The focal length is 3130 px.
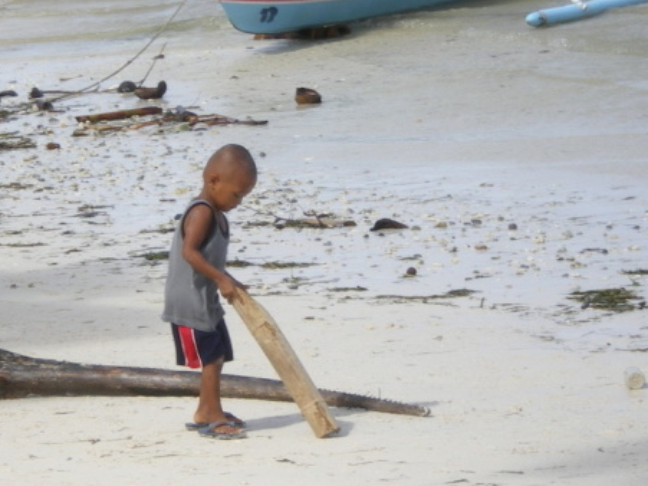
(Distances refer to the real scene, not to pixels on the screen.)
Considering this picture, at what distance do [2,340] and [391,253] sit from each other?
3007 millimetres

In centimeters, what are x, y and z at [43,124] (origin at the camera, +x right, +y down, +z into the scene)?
(-197, -83, 2194)

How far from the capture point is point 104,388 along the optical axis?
10947mm

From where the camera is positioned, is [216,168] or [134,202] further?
[134,202]

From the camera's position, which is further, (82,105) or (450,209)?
(82,105)

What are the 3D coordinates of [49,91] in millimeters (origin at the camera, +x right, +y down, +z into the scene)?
(-2157, -1192, 24547)

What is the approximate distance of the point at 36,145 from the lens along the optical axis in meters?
20.5

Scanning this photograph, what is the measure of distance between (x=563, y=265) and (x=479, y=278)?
46 cm

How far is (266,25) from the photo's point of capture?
27834mm

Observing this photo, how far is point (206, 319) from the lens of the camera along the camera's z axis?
397 inches

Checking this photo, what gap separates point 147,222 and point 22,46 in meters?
13.8

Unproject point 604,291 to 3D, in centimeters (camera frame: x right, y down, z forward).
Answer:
(121, 21, 1350)

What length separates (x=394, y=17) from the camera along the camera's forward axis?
29.8 meters

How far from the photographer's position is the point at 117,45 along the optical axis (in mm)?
29390

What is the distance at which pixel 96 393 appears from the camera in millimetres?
10985

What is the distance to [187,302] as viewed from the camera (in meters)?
10.0

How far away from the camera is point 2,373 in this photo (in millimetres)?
10775

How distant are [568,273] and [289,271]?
1.36m

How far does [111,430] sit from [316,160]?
30.0ft

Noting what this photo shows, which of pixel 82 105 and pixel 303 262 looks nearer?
pixel 303 262

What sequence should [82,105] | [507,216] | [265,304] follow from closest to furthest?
[265,304]
[507,216]
[82,105]

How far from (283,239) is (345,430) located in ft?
18.2

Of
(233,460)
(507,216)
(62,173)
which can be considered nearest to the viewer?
(233,460)
